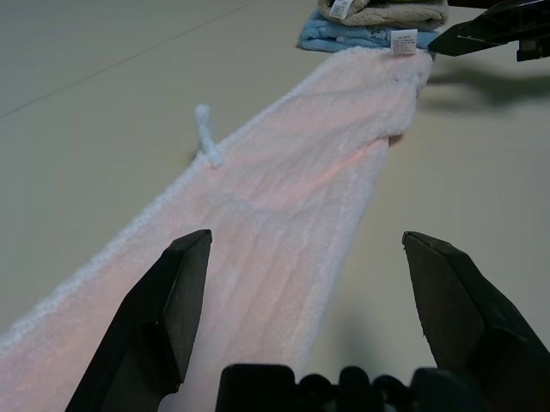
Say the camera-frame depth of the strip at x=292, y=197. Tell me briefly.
Maybe 22.9 centimetres.
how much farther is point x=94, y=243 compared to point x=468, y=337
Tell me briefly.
13.3 centimetres farther.
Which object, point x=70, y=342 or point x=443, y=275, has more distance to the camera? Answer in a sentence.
I'd go with point x=70, y=342.
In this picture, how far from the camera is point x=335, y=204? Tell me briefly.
22.2 centimetres.
